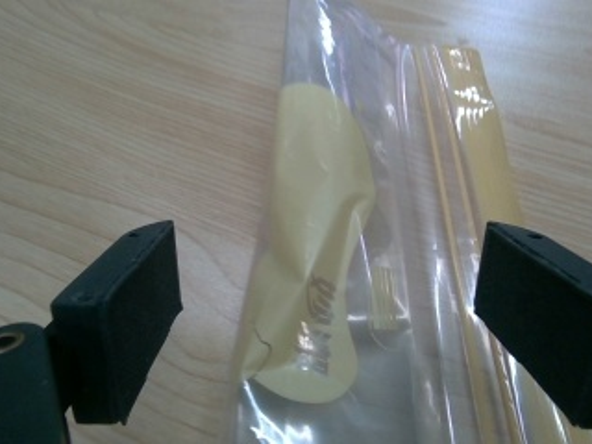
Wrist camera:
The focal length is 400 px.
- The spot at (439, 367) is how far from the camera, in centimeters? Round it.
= 11
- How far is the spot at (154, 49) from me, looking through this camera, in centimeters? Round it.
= 18
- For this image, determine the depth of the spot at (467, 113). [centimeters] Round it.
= 16
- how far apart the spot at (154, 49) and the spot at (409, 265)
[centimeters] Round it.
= 15
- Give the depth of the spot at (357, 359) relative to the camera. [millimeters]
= 109
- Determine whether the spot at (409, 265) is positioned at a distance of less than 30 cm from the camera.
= yes
